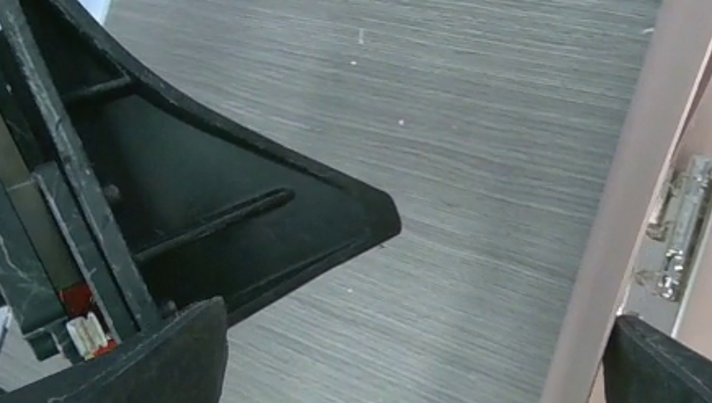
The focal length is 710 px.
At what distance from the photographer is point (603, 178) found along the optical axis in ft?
1.207

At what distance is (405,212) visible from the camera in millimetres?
425

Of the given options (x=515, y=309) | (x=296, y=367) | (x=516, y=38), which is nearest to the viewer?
(x=515, y=309)

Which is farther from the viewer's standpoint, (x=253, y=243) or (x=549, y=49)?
(x=549, y=49)

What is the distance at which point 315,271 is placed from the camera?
0.194 m

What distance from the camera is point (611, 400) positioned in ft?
0.448

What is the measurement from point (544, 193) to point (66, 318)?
0.904 ft

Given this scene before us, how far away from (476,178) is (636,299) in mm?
113

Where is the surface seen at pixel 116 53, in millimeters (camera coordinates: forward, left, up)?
(170, 54, 34)

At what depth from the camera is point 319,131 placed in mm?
468

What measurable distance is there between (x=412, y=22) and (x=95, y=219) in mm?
322

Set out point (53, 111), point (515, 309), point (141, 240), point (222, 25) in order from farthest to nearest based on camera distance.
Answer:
1. point (222, 25)
2. point (515, 309)
3. point (141, 240)
4. point (53, 111)

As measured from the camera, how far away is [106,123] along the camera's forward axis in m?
0.176

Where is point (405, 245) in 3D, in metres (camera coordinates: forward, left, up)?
(0.421, -0.031, -0.027)

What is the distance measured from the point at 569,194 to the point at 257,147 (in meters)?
0.233

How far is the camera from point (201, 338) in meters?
0.137

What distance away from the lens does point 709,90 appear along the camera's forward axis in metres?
0.347

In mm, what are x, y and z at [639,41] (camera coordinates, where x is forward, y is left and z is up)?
(370, -152, 86)

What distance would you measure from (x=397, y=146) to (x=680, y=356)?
13.13 inches

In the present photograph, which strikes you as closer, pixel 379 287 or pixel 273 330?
pixel 379 287

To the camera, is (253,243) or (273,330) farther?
(273,330)

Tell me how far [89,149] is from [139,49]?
420mm

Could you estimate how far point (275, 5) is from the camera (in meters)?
0.506
